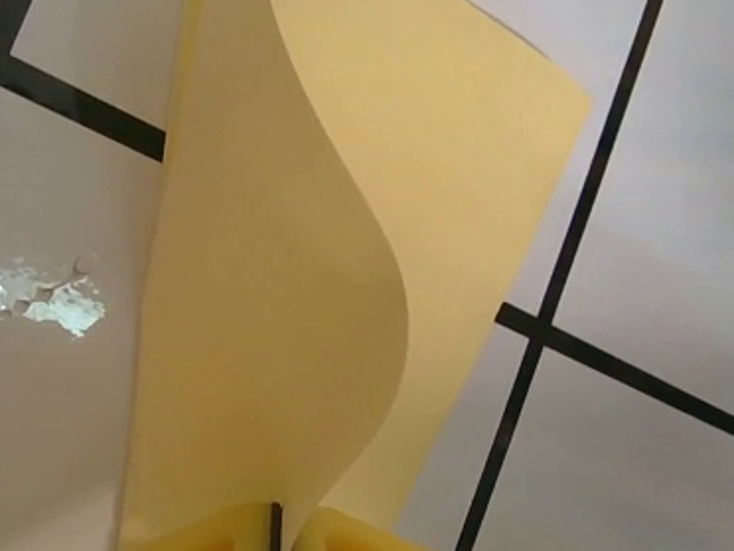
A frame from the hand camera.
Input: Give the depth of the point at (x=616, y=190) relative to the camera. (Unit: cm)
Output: 14.9
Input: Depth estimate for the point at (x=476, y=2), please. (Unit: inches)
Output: 5.0
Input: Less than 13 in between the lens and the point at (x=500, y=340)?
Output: Yes.
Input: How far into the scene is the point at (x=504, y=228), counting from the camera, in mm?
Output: 133
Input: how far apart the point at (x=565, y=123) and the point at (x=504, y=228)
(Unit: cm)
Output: 2.3
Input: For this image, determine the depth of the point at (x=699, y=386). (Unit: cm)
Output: 16.9
